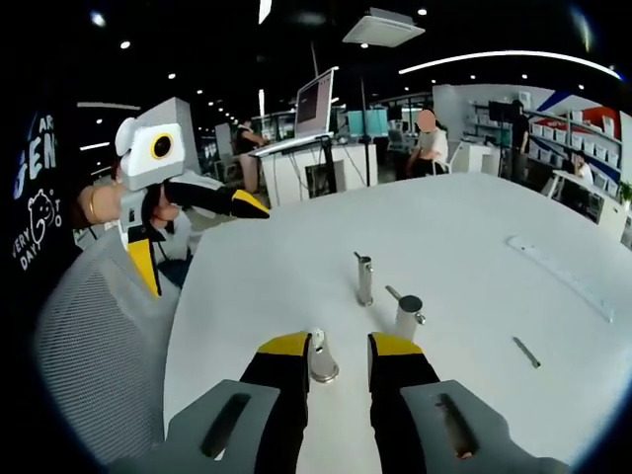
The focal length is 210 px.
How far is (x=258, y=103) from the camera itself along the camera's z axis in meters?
4.169

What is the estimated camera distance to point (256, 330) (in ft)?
0.717

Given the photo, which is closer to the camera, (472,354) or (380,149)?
(472,354)

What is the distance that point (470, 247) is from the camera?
304 millimetres

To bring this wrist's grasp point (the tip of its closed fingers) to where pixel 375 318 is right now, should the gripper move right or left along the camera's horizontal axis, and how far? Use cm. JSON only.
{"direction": "right", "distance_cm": 4.8}

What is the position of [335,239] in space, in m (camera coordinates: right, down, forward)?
(0.011, -0.003, 0.381)

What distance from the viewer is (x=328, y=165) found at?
88.3cm

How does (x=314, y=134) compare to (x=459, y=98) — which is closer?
(x=314, y=134)

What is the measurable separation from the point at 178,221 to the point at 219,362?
96.6cm

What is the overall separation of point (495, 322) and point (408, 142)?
4.308m

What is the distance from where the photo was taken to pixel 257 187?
11.582 feet

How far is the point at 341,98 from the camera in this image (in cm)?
399.9

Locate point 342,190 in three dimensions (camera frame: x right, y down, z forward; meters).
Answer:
(0.144, -0.566, 2.272)

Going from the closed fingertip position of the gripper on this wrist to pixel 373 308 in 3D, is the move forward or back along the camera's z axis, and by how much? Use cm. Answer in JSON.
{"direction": "forward", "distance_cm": 10.6}

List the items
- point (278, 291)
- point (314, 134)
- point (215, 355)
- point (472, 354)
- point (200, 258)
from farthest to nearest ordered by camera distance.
1. point (314, 134)
2. point (200, 258)
3. point (278, 291)
4. point (215, 355)
5. point (472, 354)

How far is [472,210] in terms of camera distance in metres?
0.428

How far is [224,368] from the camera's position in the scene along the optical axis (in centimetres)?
17.1

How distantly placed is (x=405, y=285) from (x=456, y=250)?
130 mm

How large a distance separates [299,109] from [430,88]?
5886 millimetres

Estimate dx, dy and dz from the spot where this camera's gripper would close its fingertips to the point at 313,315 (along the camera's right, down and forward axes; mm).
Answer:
(-22, 25, 108)

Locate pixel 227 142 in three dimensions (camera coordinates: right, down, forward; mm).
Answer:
(-2482, -2404, 4265)

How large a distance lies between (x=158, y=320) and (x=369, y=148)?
223.7 centimetres

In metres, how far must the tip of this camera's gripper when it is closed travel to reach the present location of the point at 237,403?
0.086

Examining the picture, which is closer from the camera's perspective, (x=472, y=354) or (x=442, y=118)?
(x=472, y=354)

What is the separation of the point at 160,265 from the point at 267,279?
648 millimetres

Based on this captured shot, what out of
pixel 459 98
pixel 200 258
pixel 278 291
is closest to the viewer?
pixel 278 291

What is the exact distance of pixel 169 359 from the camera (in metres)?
0.170
